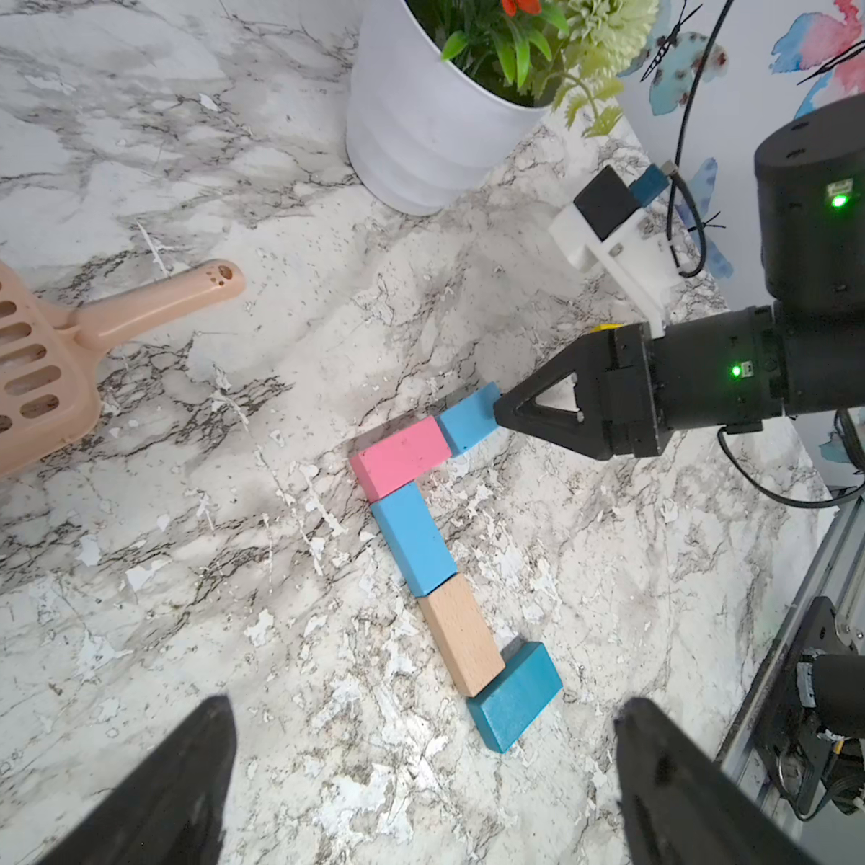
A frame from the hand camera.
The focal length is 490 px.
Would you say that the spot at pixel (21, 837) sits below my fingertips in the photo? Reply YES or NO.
YES.
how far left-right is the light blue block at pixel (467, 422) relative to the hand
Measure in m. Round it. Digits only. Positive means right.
0.03
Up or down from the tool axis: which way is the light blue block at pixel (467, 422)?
down
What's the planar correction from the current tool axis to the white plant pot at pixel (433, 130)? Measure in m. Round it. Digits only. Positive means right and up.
[0.01, 0.11]
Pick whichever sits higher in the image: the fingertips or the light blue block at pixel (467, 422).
The light blue block at pixel (467, 422).
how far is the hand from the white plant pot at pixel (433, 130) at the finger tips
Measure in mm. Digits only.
303
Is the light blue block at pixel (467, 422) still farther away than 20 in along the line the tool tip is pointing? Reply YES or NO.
NO.
